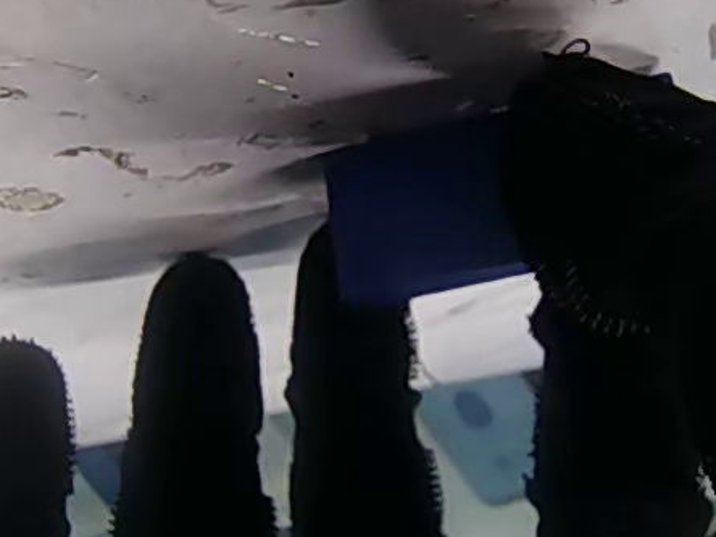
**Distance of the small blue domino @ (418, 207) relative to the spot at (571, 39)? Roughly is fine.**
3 cm

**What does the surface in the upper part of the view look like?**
Pale greyish, with scattered brownish marks.

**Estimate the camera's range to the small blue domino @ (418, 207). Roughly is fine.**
11 cm

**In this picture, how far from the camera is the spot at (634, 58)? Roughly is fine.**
10 cm

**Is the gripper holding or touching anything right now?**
Yes, it seems to be holding a flat, dark blue rectangular piece between its black fingers.

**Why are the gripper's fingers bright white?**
They aren't; they're black.

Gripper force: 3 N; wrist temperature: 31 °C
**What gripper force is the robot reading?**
3 N

